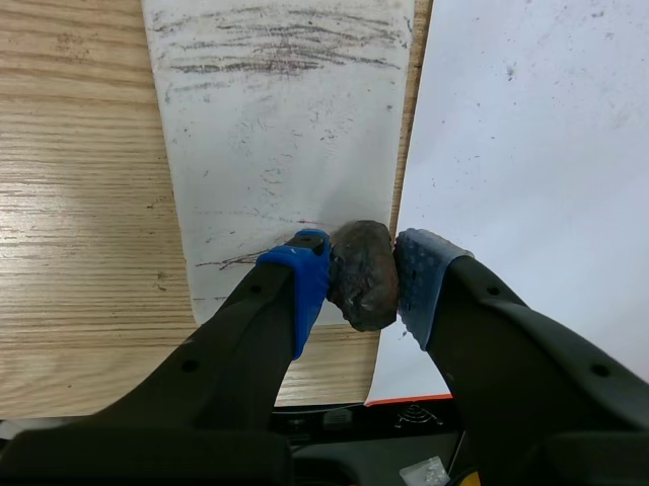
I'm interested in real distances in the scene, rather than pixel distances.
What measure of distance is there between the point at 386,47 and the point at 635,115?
84mm

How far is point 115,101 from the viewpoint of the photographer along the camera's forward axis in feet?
0.332

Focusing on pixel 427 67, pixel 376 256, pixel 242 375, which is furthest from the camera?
pixel 376 256

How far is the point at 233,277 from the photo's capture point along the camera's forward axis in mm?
120

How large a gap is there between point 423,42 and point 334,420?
37.8 cm

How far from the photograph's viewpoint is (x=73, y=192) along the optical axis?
0.111 m

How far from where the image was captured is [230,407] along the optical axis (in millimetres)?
77

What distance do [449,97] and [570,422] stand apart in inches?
3.32

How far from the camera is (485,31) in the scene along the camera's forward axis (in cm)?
10.3

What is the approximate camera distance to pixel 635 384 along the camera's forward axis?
2.75 inches

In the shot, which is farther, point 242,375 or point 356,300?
point 356,300

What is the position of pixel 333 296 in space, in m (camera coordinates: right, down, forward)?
(0.002, 0.016, 0.136)

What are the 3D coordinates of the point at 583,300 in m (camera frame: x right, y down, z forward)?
(0.101, 0.020, 0.156)

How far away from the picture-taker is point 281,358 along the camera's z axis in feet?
0.357

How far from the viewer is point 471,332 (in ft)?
0.330

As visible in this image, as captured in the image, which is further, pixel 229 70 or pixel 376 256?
pixel 376 256

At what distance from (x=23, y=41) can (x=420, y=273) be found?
11.8 centimetres

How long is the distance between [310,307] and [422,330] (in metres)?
0.036

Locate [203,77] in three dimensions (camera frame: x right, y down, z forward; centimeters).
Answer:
(-2.9, -4.0, 9.1)

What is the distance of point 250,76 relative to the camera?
0.093 meters

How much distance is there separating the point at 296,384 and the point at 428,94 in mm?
116

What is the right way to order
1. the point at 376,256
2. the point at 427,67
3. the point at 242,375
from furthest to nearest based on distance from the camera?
the point at 376,256 → the point at 427,67 → the point at 242,375

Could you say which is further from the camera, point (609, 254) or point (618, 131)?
point (609, 254)
